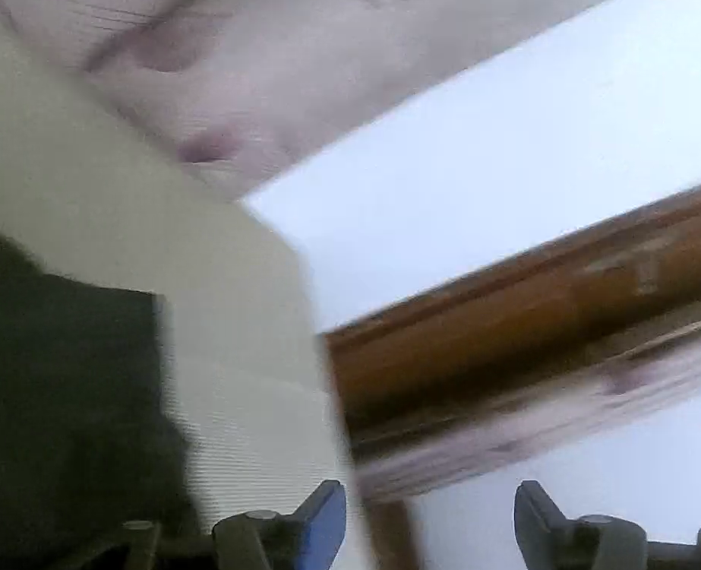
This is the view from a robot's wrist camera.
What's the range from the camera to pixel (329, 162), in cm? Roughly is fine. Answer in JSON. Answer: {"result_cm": 56}
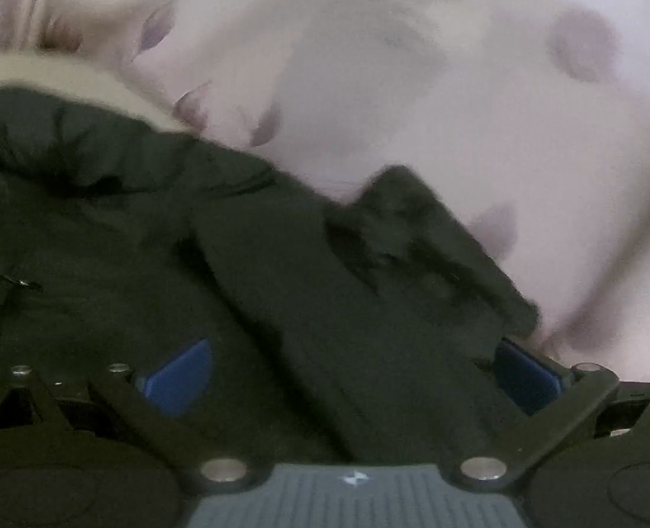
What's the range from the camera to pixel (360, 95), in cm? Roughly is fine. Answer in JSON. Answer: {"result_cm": 42}
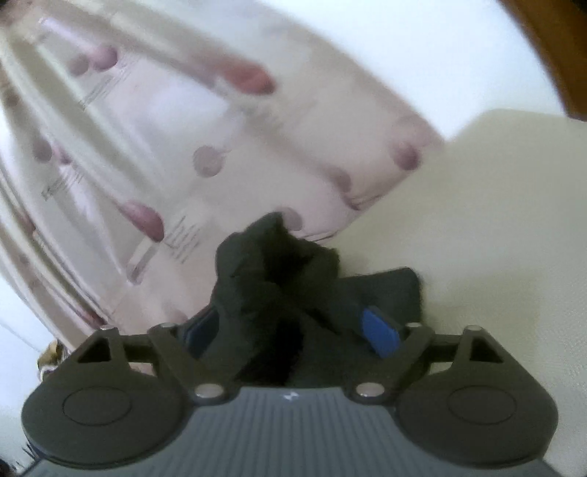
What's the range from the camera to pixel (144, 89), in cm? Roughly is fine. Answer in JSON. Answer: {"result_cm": 51}
